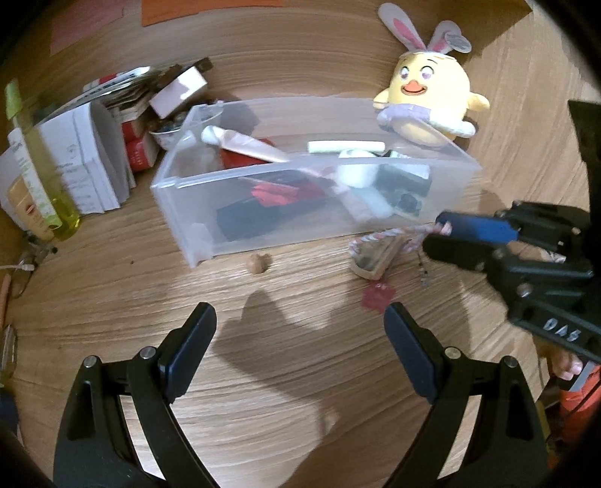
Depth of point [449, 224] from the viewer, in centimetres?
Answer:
13.1 cm
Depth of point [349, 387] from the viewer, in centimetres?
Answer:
11.4 cm
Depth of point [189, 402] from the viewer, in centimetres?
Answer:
10.1 cm
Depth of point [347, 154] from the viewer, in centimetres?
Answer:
20.2 cm
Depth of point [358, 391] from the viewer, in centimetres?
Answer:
11.2 cm
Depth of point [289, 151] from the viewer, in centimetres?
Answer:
28.2 cm
